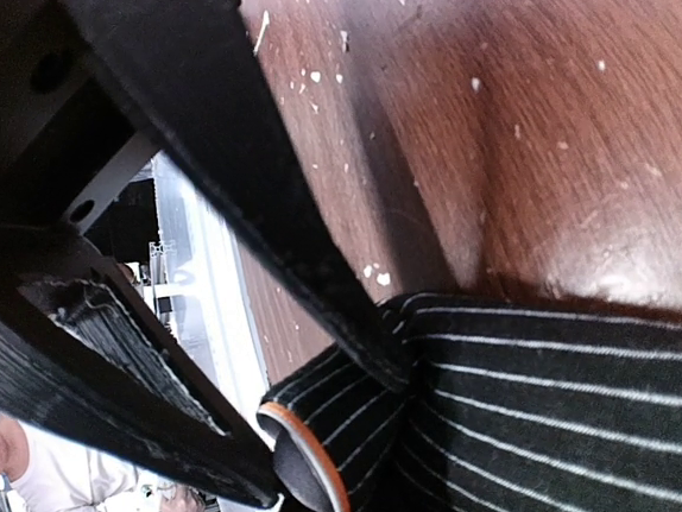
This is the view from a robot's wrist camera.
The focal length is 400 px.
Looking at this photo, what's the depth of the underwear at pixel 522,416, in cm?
5.6

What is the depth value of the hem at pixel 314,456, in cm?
6.4

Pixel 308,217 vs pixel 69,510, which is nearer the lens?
pixel 308,217

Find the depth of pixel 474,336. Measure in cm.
6.9

